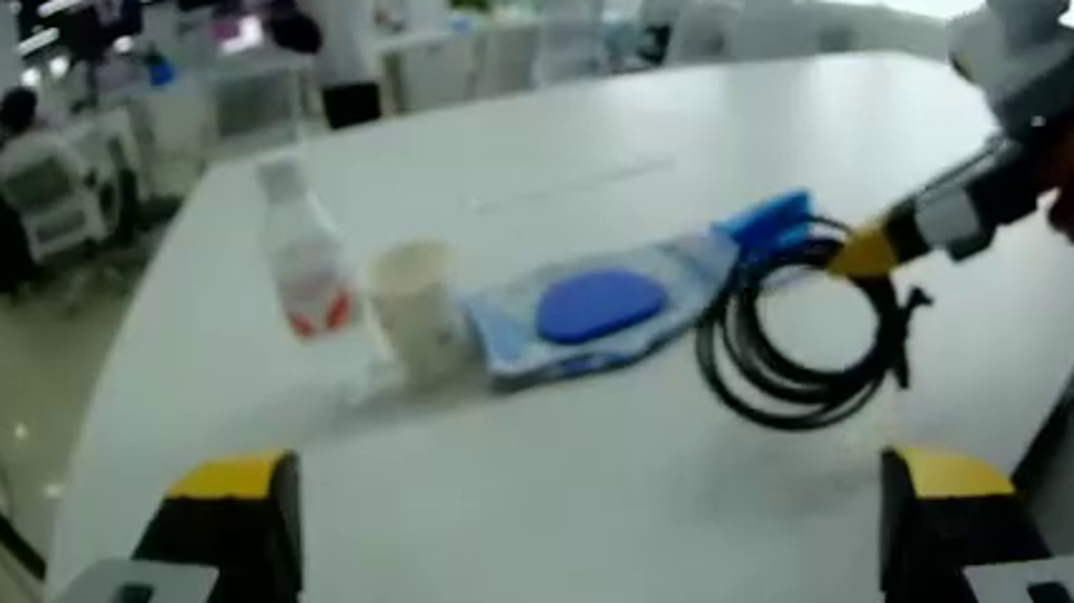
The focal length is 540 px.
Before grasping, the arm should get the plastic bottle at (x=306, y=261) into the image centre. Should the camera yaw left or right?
left
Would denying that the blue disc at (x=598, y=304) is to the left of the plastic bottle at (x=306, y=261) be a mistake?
no
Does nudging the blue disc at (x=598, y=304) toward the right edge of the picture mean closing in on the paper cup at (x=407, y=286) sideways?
no
